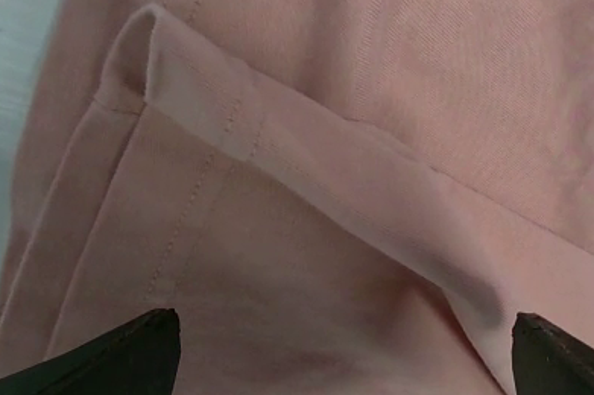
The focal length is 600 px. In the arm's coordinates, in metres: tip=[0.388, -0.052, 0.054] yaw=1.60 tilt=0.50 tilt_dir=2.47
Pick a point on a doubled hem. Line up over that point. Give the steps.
Doubled hem: at (345, 192)
Where the gripper would land: (316, 275)
Error right in the image ≈ 0.006 m
Error up in the image ≈ 0.030 m
Image right, in the arm's axes = (cos(yaw), sin(yaw)) = (cos(1.60), sin(1.60)) = (-0.029, 1.000)
Image up, in the arm's axes = (-sin(yaw), cos(yaw)) = (-1.000, -0.029)
Move = error right × image right + error up × image up = 0.006 × (-0.029, 1.000) + 0.030 × (-1.000, -0.029) = (-0.030, 0.005) m
Target = tip + move = (0.388, -0.052) + (-0.030, 0.005) = (0.358, -0.047) m
Distance to move = √((-0.030)² + 0.005²) = 0.030 m
Lined up before moving (within 0.02 m)? 0.030 ≥ 0.02, so no
